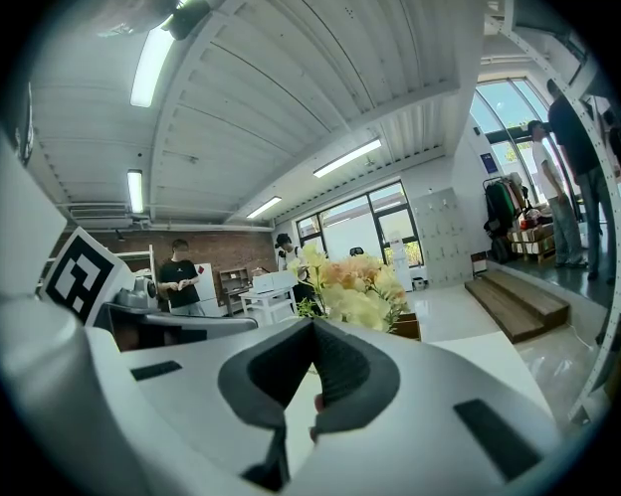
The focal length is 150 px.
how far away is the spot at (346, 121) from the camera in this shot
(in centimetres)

Roughly 170.7 cm

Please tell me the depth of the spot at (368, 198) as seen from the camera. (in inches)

Roughly 147.0 in

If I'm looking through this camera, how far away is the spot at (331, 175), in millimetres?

Roughly 3265 mm

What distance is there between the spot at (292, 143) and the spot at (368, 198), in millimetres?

Roughly 2532 mm

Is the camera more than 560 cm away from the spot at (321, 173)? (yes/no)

No

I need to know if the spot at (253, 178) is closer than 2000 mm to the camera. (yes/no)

No

